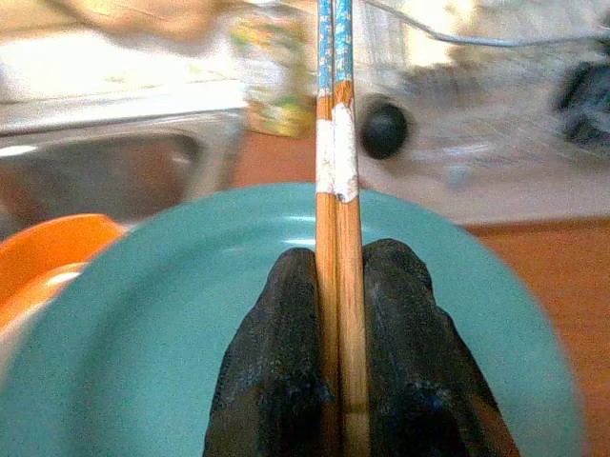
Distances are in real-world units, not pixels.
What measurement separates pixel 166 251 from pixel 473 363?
19.3cm

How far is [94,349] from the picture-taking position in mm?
177

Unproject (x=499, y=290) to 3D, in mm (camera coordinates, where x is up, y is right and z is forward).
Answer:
(-31, 92, 180)

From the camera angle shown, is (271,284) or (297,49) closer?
(271,284)

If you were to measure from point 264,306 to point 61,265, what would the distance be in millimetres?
476

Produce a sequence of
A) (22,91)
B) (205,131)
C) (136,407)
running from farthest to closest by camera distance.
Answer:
(22,91) → (205,131) → (136,407)

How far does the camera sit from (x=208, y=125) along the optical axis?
477 mm

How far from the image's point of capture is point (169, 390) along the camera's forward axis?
0.565ft

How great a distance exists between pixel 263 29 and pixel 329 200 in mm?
345

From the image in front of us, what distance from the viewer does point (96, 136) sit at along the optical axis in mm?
503

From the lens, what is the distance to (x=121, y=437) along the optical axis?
15.3cm

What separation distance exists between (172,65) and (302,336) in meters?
0.56

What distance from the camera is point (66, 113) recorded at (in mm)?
547

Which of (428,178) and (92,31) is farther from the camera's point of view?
(92,31)

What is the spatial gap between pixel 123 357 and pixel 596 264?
10.63 inches

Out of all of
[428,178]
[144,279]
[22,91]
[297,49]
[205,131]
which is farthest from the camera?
[22,91]

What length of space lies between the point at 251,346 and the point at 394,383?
24 millimetres

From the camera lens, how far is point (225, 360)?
6.8 centimetres

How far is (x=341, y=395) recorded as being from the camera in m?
0.07

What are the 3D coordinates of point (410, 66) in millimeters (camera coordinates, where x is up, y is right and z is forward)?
(168, 112, 404)

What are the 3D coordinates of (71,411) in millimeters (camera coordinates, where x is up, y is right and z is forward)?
(-75, -93, 155)

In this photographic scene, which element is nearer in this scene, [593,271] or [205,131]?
[593,271]

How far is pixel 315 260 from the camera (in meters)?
0.09
